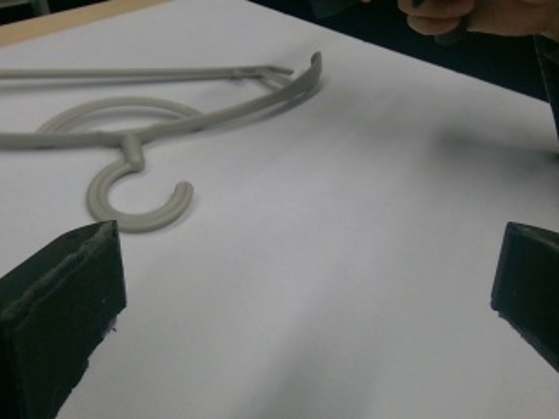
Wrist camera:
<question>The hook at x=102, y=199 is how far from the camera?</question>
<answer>roughly 23.1 cm</answer>
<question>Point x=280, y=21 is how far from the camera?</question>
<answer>roughly 51.1 cm</answer>
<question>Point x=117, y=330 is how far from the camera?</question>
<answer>roughly 17.7 cm</answer>
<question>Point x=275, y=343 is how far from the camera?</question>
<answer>roughly 18.6 cm</answer>
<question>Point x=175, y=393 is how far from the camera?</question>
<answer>roughly 16.2 cm</answer>
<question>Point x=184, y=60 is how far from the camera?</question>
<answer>roughly 38.6 cm</answer>
